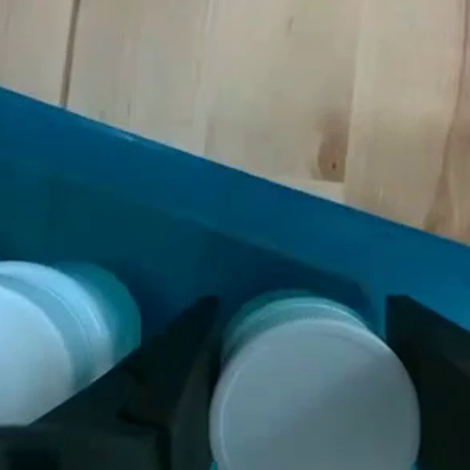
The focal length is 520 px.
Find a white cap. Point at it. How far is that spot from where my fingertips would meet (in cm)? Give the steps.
Where the fingertips would meet: at (314, 323), depth ≈ 10.9 cm
White cap: at (314, 414), depth ≈ 8.3 cm
Ahead = object depth - fingertip depth = 8.3 - 10.9 = -2.6 cm
Right of the fingertips ≈ -0.3 cm
Down from the fingertips ≈ 1.0 cm
Distance = sqrt(ahead^2 + right^2 + down^2) = sqrt((-2.6)^2 + (-0.3)^2 + 1.0^2) = 2.8 cm
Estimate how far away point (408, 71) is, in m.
0.17
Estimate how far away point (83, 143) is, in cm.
14.9
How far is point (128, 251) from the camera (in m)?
0.15
